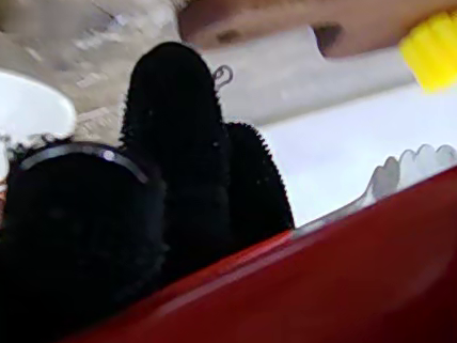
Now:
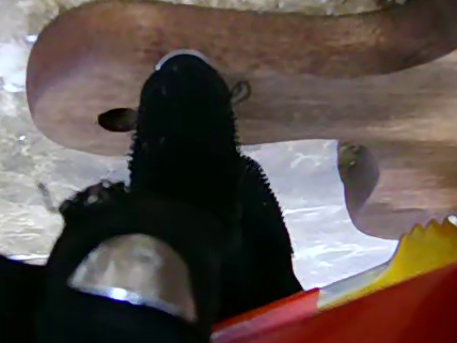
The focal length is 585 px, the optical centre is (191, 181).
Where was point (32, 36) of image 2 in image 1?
[183, 4]
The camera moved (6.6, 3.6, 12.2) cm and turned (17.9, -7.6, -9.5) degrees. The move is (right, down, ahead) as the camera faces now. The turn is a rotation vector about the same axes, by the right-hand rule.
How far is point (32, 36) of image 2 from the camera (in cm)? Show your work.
Same point in image 1: (183, 4)
Lens distortion: small
Corrected for the turn = (183, 4) rotated by (-17.9, 7.6, 9.5) degrees = (273, 198)
Disparity in x = 273 - 32 = 241 px
Pixels from centre = 273 - 191 = 82 px
Depth = (focal length * move right - pixels from centre * move ahead) / disparity = (585 * 6.6 - 82 * 12.2) / 241 = (3861 - 1000.4) / 241 = 2860.6 / 241 = 11.9 cm
